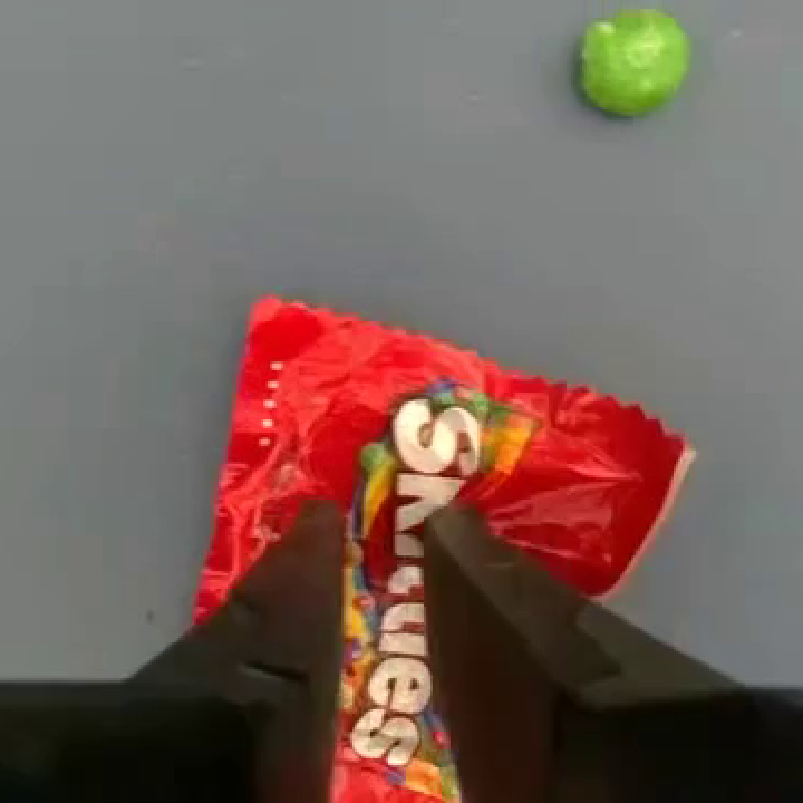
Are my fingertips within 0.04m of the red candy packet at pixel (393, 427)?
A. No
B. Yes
B.
